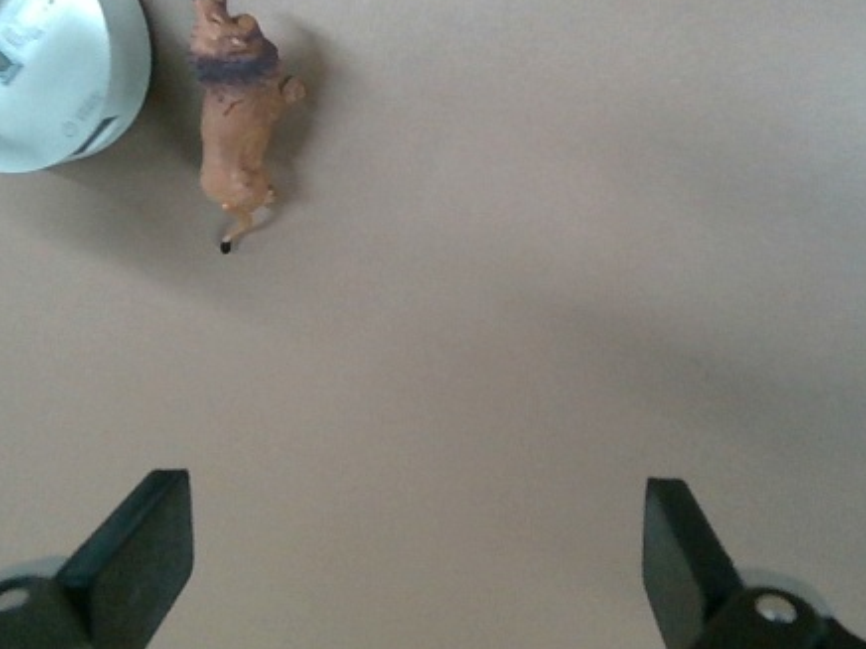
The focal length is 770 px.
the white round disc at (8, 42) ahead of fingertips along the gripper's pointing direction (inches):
7.9
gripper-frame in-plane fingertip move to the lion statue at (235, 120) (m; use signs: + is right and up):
[-0.086, 0.094]
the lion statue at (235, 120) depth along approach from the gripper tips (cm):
16.4
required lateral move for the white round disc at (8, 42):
left
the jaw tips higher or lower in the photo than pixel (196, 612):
higher
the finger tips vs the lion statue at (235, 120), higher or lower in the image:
lower
